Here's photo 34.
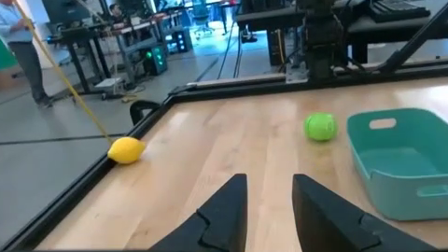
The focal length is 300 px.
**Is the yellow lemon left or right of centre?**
left

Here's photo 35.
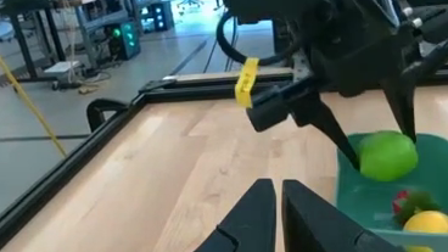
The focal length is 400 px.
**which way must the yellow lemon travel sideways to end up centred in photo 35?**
left

